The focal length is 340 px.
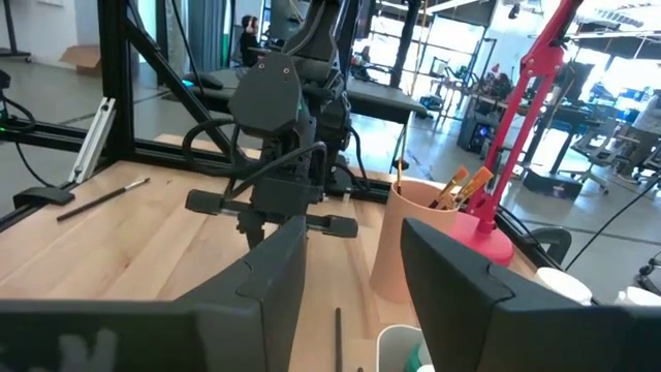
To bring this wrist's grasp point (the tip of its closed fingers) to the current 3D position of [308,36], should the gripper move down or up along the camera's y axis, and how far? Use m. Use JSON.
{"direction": "up", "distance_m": 0.196}

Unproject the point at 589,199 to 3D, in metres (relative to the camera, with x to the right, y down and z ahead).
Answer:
(3.156, 0.145, 3.991)

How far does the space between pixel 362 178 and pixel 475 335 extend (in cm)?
62.1

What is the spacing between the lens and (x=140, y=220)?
440 millimetres

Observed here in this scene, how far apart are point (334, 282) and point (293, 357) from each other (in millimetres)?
118

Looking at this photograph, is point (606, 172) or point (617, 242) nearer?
point (617, 242)

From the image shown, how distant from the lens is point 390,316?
1.214ft

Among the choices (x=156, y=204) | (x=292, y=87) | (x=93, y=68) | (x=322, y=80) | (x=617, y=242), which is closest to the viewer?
(x=292, y=87)

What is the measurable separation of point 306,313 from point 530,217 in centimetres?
337.0

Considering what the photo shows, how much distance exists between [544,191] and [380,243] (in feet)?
14.11

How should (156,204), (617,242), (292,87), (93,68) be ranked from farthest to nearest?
(93,68) > (617,242) > (156,204) > (292,87)

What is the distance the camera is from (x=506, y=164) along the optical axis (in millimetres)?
507

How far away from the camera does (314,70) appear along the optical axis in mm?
379

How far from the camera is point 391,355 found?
0.24 metres

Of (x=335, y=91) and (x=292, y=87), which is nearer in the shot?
(x=292, y=87)

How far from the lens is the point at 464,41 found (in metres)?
4.56

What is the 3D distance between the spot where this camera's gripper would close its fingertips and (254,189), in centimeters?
25.2

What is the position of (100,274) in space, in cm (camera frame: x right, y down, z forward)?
(-23.4, 8.9, 34.1)

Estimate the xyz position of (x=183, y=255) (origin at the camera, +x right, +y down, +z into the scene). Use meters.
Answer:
(-0.171, 0.080, 0.393)

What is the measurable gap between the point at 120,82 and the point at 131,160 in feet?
0.45

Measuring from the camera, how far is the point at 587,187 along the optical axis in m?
4.48

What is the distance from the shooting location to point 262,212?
364 mm

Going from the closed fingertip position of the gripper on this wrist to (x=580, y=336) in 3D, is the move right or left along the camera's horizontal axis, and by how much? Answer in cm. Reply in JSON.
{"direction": "right", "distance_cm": 2.1}

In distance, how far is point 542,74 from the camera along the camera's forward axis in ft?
1.47

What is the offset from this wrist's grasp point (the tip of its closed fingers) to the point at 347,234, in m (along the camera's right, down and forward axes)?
(0.011, 0.033, 0.266)

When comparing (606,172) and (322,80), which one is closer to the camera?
(322,80)

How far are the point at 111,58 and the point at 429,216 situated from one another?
0.54 metres
